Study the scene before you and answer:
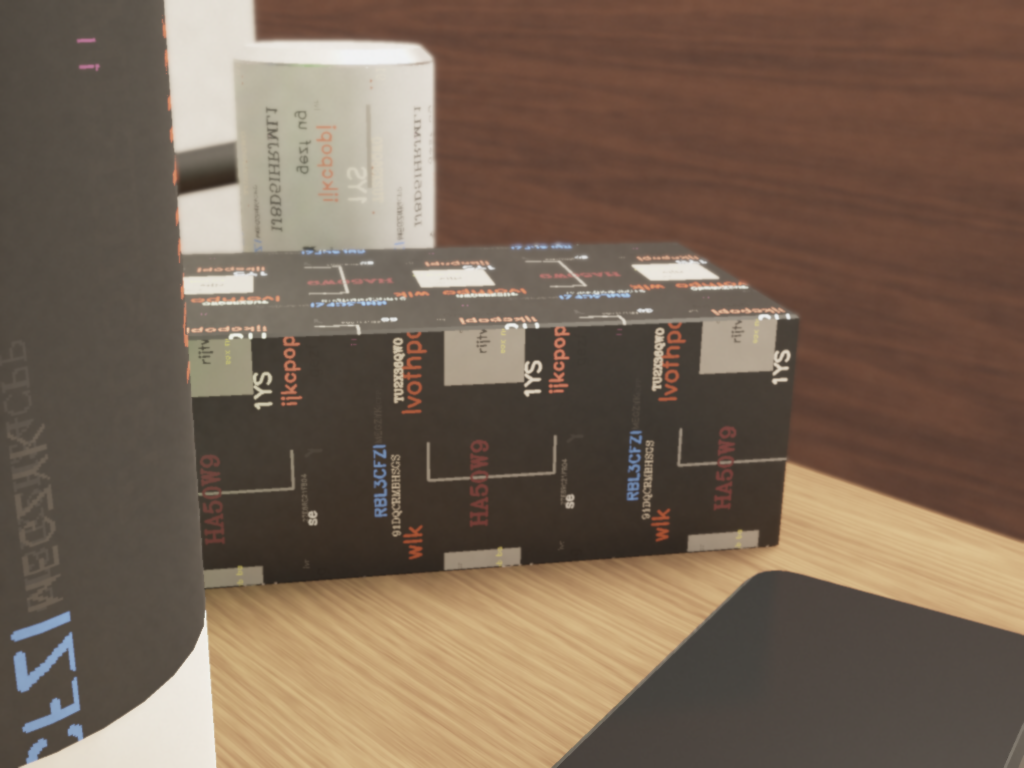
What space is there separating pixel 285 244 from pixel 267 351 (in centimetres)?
11.9

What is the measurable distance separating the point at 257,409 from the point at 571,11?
60.5cm

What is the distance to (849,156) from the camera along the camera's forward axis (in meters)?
0.686

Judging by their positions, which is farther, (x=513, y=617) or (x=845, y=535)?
(x=845, y=535)

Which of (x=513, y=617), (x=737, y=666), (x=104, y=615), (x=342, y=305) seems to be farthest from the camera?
(x=342, y=305)

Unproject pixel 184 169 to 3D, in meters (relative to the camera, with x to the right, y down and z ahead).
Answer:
(-0.161, -0.106, 0.598)

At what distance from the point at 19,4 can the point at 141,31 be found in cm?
2.2

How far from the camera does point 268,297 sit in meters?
0.313

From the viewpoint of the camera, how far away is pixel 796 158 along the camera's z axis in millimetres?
712

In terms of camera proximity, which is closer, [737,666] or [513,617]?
[737,666]

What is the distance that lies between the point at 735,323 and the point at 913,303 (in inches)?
16.11

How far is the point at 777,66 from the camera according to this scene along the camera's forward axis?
71.0 centimetres

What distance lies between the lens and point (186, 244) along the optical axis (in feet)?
10.909

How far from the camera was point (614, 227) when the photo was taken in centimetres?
83.2

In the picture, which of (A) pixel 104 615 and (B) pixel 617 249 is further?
(B) pixel 617 249

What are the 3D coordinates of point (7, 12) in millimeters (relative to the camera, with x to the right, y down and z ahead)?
(-58, -43, 140)

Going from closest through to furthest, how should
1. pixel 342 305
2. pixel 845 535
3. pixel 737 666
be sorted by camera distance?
pixel 737 666, pixel 342 305, pixel 845 535

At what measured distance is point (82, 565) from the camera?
0.536 feet

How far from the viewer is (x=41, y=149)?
0.481 ft

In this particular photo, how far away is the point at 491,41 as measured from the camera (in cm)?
88.7

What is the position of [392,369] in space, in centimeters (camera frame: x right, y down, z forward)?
(-2.8, -0.3, 28.8)

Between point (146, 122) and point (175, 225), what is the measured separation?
0.019 metres

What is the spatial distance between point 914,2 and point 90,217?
58.1 centimetres
